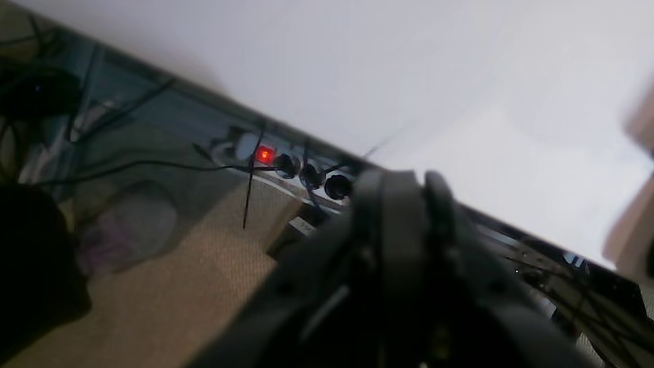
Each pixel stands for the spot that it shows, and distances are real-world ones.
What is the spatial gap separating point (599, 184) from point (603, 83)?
0.098 ft

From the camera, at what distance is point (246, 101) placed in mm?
156

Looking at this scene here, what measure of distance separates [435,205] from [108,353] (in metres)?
0.951

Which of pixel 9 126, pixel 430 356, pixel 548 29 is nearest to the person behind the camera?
pixel 430 356

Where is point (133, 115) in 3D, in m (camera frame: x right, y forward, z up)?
(-0.283, 0.854, 0.100)

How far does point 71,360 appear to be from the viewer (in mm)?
933

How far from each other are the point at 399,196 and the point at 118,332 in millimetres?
918

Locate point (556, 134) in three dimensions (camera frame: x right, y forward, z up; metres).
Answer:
(0.069, 0.153, 0.015)

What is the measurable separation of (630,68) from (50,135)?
2.660ft

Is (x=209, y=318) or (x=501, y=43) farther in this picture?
(x=209, y=318)

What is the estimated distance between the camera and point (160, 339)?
0.915 m

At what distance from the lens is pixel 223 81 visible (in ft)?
0.509

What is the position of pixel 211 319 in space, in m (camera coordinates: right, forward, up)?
(-0.189, 0.906, -0.229)

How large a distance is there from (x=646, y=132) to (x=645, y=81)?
0.015 m

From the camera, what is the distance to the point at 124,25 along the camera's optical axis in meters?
0.154

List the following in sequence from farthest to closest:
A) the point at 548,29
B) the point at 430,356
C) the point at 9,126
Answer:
the point at 9,126 → the point at 548,29 → the point at 430,356

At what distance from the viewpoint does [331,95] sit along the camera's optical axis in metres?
0.154

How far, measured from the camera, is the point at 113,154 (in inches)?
34.18

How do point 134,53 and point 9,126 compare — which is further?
point 9,126

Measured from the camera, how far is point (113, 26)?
154mm

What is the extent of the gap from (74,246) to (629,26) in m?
0.840

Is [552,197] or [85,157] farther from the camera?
[85,157]

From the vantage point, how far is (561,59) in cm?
15.0
